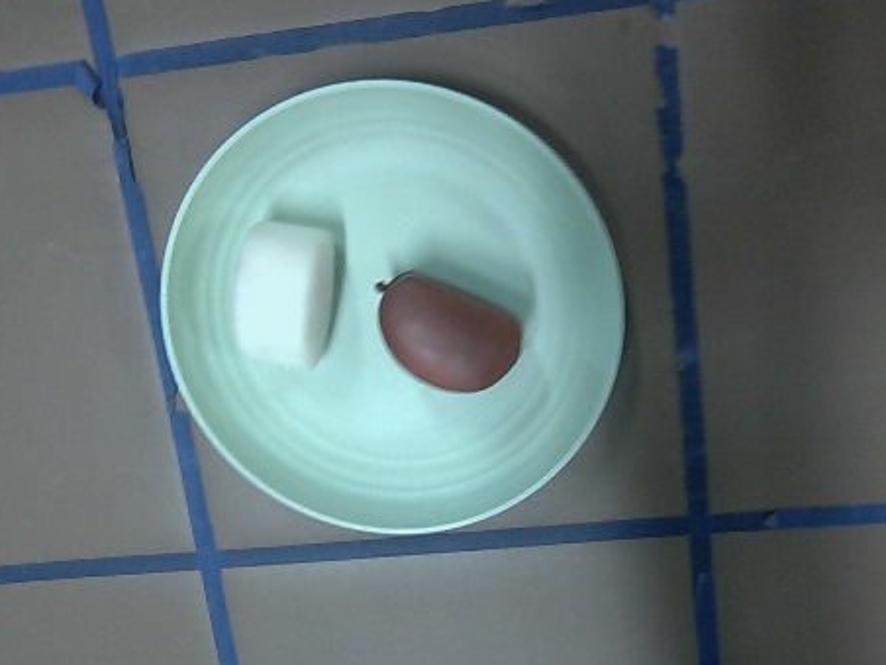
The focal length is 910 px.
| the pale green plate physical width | 7 inches |
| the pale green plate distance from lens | 14 inches |
